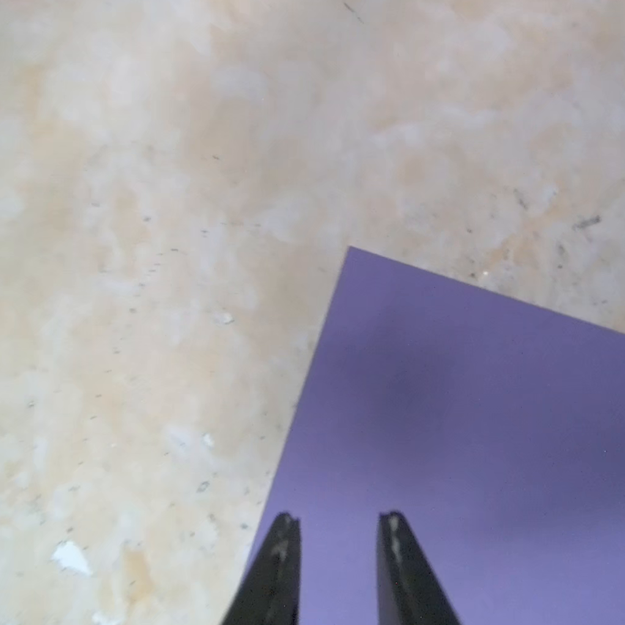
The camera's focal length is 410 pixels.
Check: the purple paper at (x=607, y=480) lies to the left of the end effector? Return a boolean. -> False
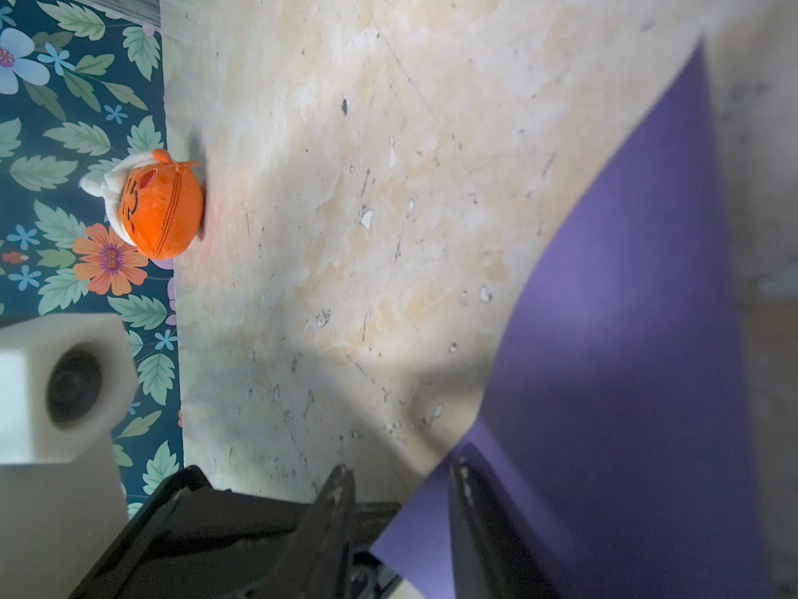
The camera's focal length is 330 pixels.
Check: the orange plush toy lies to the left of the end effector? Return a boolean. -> True
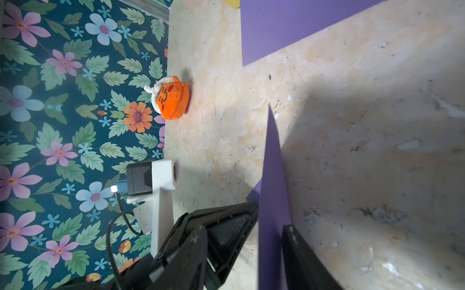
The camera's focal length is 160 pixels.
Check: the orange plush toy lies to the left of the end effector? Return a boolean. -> True
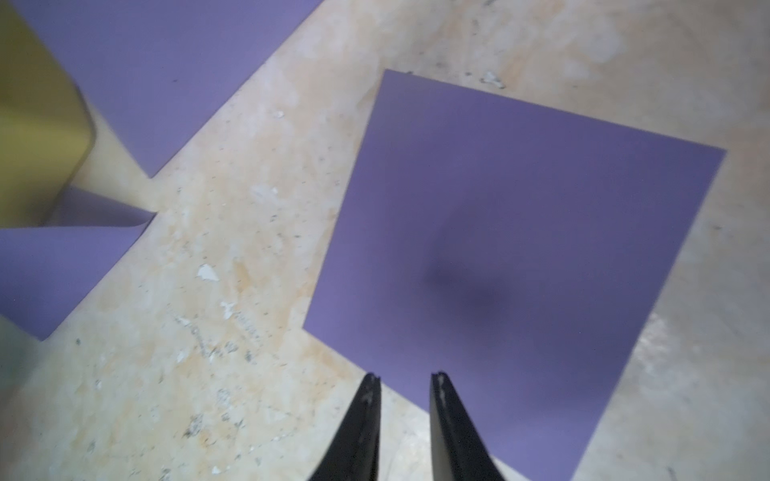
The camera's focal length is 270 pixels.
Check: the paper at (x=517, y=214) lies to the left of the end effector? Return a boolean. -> False
